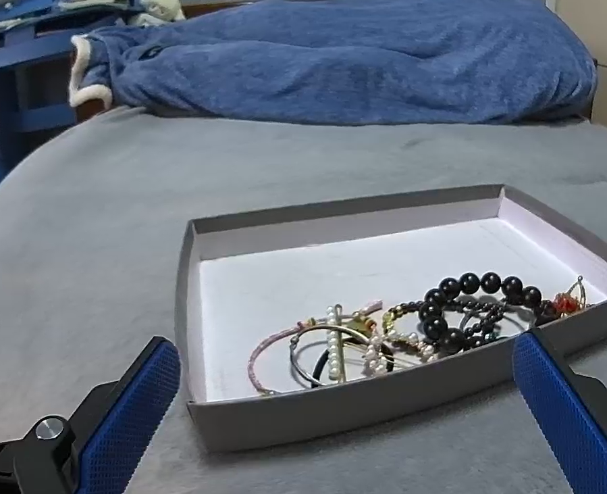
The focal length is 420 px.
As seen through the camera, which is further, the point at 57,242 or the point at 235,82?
the point at 235,82

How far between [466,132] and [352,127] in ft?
0.79

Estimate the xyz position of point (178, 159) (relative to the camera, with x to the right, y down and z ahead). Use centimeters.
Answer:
(-19.2, -13.1, 60.7)

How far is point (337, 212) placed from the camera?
33.7 centimetres

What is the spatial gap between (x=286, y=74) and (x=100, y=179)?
22.56 inches

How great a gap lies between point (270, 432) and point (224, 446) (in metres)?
0.02

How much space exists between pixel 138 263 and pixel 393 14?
3.531 feet

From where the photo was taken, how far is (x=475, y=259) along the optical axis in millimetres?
311

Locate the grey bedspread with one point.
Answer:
[64, 263]

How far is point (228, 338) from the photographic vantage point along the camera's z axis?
243 millimetres

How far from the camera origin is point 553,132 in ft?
2.62

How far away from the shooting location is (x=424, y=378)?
0.559ft

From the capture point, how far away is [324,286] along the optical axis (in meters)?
0.29

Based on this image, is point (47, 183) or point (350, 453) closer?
point (350, 453)

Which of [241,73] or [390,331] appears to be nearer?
[390,331]

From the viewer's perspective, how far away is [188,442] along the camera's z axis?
0.576 feet

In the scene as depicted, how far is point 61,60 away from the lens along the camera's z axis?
4.911ft

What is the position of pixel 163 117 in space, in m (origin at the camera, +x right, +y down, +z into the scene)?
(-0.338, -0.301, 0.919)
